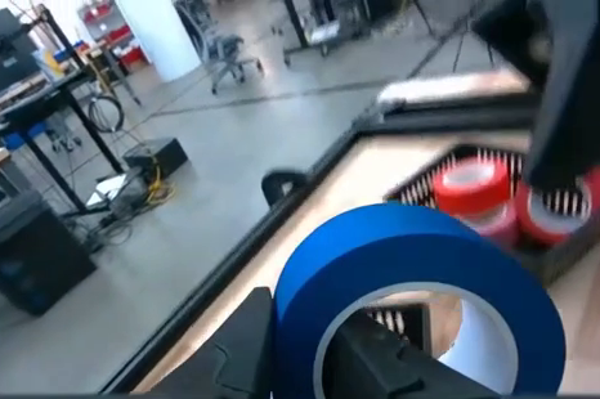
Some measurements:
If the gripper traveled in a straight line from the camera to each object, which trip would be longer, the blue tape at (389, 245) or the red tape roll at (473, 185)? -> The red tape roll
If the blue tape at (389, 245) is ranked as more distant from the camera than the red tape roll at (473, 185), is that ranking correct or wrong? -> Wrong
